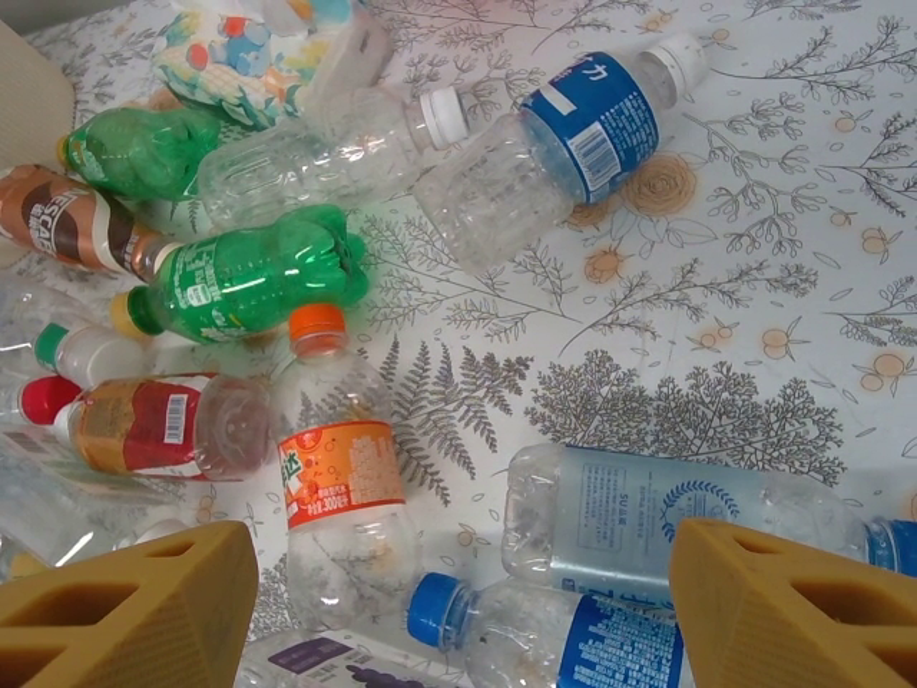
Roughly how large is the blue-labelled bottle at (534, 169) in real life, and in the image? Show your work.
True span ≈ 16.1 cm
Edges: (442, 235), (702, 50)
Span in pixels = √((702 − 442)² + (235 − 50)²) = 319 px
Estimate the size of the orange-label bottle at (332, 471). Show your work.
True span ≈ 5.3 cm
Edges: (284, 481), (396, 460)
Span in pixels = √((396 − 284)² + (481 − 460)²) = 114 px
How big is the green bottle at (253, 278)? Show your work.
True span ≈ 16.0 cm
Edges: (112, 322), (363, 245)
Span in pixels = √((363 − 112)² + (322 − 245)²) = 263 px
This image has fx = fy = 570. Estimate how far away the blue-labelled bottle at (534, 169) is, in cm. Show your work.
Depth = focal length × true span / span in pixels = 570 × 16.1 / 319 = 28.8 cm
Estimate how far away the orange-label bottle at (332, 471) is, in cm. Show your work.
Depth = focal length × true span / span in pixels = 570 × 5.3 / 114 = 26.5 cm
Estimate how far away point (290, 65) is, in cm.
34.5
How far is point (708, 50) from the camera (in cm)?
32.7
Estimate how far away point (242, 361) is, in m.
0.360
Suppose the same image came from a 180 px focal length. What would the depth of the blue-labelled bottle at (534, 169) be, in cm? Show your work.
Depth = focal length × true span / span in pixels = 180 × 16.1 / 319 = 9.1 cm
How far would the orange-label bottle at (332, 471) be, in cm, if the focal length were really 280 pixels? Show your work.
Depth = focal length × true span / span in pixels = 280 × 5.3 / 114 = 13.0 cm
